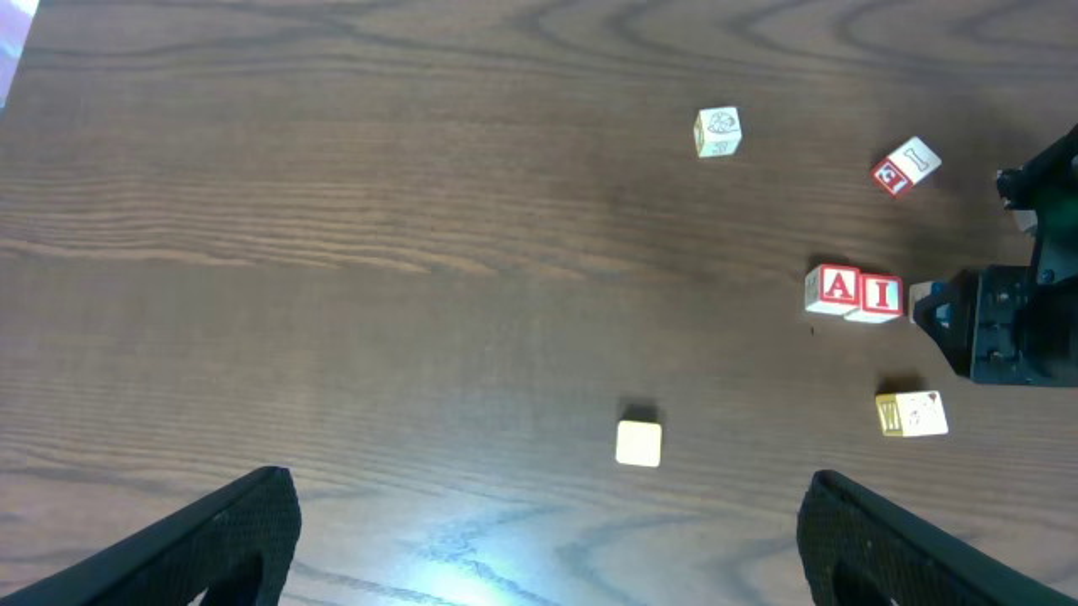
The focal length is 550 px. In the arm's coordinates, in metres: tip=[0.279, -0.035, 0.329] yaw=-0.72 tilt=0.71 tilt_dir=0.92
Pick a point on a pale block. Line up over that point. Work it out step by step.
Pale block: at (637, 435)
Where the gripper would land: (564, 458)
Offset right in the image ~ 0.054 m
Offset up in the image ~ 0.018 m
Image right, in the arm's axes = (cos(yaw), sin(yaw)) = (cos(-0.72), sin(-0.72)) = (0.752, -0.659)
Image up, in the arm's axes = (-sin(yaw), cos(yaw)) = (0.659, 0.752)
Move = offset right * image right + offset up * image up = 0.054 * (0.752, -0.659) + 0.018 * (0.659, 0.752) = (0.052, -0.022) m
Target = tip + move = (0.279, -0.035) + (0.052, -0.022) = (0.331, -0.057) m
Length of the move = sqrt(0.052**2 + (-0.022)**2) = 0.056 m
Lined up already (within 0.02 m)? 0.056 >= 0.02, so no
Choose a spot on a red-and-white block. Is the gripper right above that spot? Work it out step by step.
Red-and-white block: at (832, 280)
Where the gripper would land: (564, 458)
Offset right in the image ~ 0.201 m
Offset up in the image ~ 0.131 m
Image right, in the arm's axes = (cos(yaw), sin(yaw)) = (cos(-0.72), sin(-0.72)) = (0.752, -0.659)
Image up, in the arm's axes = (-sin(yaw), cos(yaw)) = (0.659, 0.752)
Move = offset right * image right + offset up * image up = 0.201 * (0.752, -0.659) + 0.131 * (0.659, 0.752) = (0.237, -0.034) m
Target = tip + move = (0.279, -0.035) + (0.237, -0.034) = (0.516, -0.069) m
Length of the move = sqrt(0.237**2 + (-0.034)**2) = 0.239 m
Lined up (within 0.02 m)? 0.239 >= 0.02, so no
